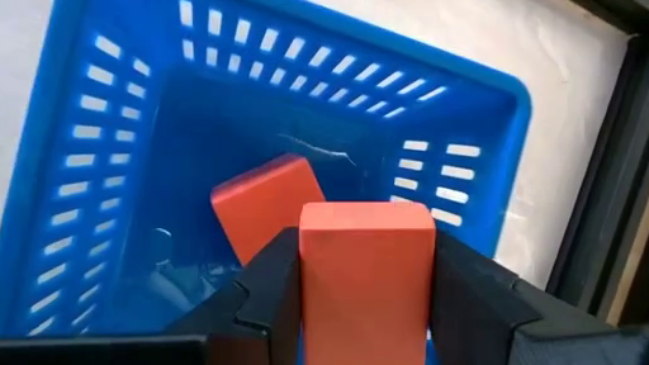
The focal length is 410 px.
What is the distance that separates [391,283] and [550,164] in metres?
0.14

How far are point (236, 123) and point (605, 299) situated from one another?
185 mm

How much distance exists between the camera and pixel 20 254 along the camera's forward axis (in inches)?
3.52

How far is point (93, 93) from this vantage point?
0.10 m

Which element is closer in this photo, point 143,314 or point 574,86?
point 143,314

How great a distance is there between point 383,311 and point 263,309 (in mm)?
34

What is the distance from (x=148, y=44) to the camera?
12.3 cm

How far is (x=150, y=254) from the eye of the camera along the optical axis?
0.14m

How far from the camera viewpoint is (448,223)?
0.14 m

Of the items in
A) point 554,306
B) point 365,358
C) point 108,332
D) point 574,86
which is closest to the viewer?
point 554,306

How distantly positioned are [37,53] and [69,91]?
2.16 inches

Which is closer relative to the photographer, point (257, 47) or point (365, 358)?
point (365, 358)

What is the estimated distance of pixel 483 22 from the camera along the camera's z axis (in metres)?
0.18

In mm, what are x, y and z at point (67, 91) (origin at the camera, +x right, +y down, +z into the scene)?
(-56, -20, 90)

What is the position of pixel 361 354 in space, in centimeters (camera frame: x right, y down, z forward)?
(0.9, 3.9, 9.3)

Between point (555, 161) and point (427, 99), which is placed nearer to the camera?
point (427, 99)

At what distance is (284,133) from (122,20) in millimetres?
64

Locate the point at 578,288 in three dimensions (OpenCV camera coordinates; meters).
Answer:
(0.119, 0.049, 0.190)

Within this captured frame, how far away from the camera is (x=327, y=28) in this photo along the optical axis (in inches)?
3.92

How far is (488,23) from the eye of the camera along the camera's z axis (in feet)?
0.58

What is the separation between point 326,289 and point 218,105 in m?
0.08

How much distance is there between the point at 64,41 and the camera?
0.279ft

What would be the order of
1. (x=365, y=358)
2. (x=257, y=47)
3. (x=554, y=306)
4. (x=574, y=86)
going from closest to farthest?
(x=554, y=306)
(x=365, y=358)
(x=257, y=47)
(x=574, y=86)
